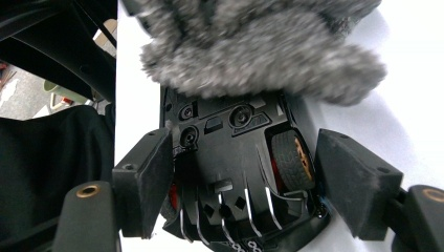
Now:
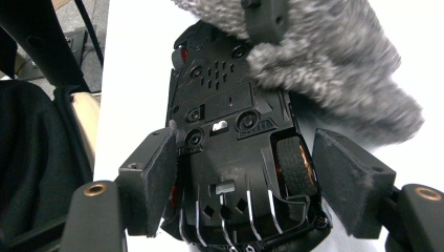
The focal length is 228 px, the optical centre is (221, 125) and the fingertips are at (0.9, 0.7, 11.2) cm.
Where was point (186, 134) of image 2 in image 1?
[181, 133]
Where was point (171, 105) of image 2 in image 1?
[163, 103]
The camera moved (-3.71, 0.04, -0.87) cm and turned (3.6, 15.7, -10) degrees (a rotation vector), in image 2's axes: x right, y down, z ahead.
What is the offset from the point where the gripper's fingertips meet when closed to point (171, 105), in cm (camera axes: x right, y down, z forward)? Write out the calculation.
Match in image 1: (163, 103)
Lens distortion: small
Without the rotation = (163, 103) rotated by (-3.6, -15.7, 10) degrees = (95, 99)
Parallax in x = 95 - 171 = -76 px
Pixels from centre = 95 - 221 = -126 px
Depth = (focal length * move right - pixels from centre * move ahead) / parallax = (228 * (-3.71) - (-126) * (-0.87)) / (-76) = (-845.88 - 109.62) / (-76) = -955.5 / (-76) = 12.6 cm
Right of the camera = (x - centre x) * depth / focal length = (171 - 221) * 12.6 / 228 = -2.8 cm
Down from the camera = (y - centre y) * depth / focal length = (105 - 125) * 12.6 / 228 = -1.1 cm
From the fingertips = (right, down, depth) - fingertips = (-2.8, -1.1, 12.6) - (0.9, 0.7, 11.2) = (-3.7, -1.8, 1.4) cm
If I closed now, would that point be between the fingertips? no
